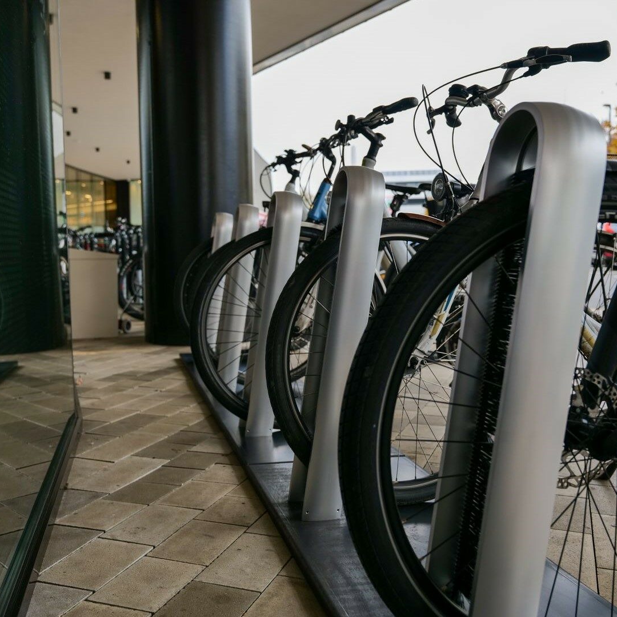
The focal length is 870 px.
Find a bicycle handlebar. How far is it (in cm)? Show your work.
Pixel: (561, 55)
Endpoints: (500, 65), (609, 48)
Span in the image = √((609 − 500)² + (65 − 48)²) = 110 px
True span ≈ 24.5 cm
Distance from the camera = focal length × true span / span in the image = 870 × 24.5 / 110 = 193.8 cm
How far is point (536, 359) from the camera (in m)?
1.24
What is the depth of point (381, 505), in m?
1.33
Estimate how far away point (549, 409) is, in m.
1.24
